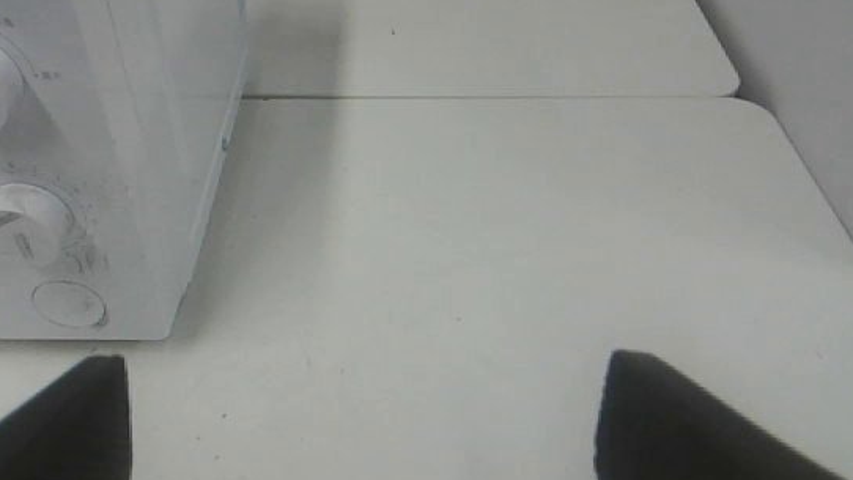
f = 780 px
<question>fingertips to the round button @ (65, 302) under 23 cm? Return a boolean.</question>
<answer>False</answer>
